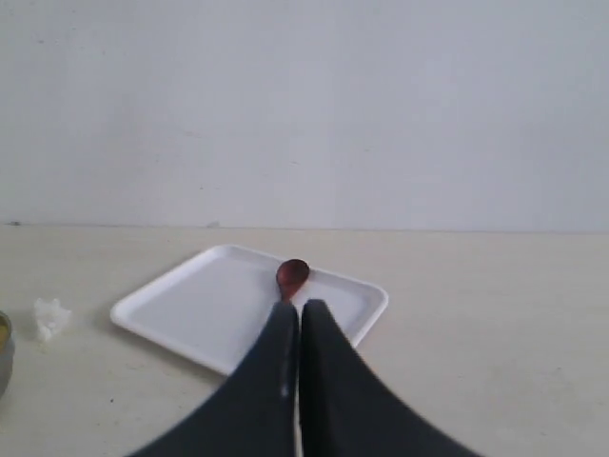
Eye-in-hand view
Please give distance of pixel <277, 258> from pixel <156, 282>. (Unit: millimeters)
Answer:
~150 millimeters
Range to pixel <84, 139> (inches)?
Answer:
~27.0 inches
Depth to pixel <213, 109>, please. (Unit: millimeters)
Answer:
~646 millimeters
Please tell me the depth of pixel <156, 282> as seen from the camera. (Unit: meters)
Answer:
~0.558 meters
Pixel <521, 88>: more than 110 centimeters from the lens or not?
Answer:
No
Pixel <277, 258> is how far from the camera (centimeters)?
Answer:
~60.4 centimeters
